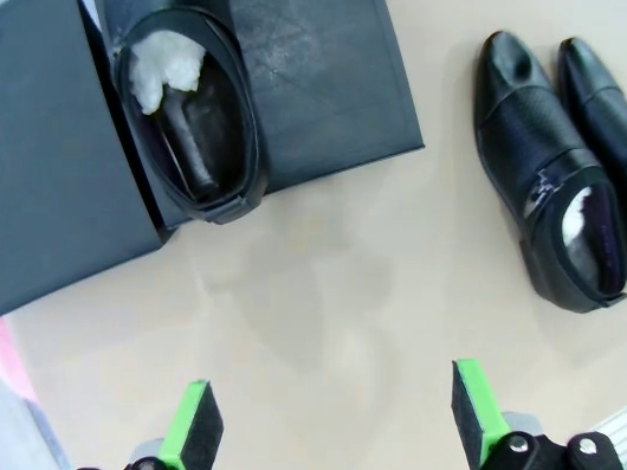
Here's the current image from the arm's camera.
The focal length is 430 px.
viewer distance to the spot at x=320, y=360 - 39.1 centimeters
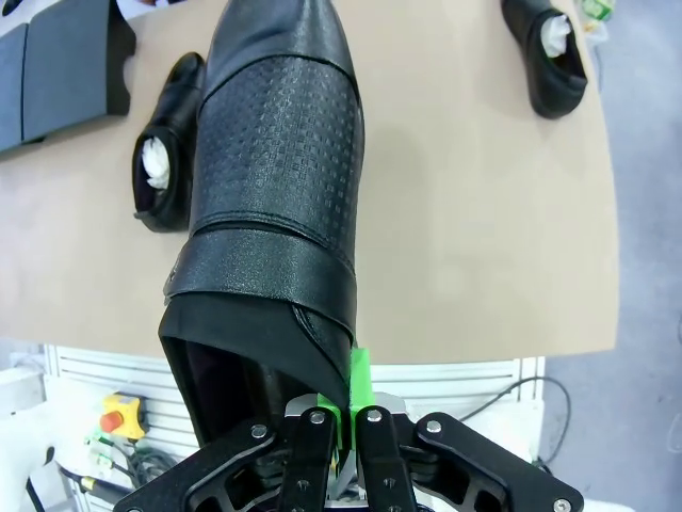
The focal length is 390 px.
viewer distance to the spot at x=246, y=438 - 9.3 centimeters
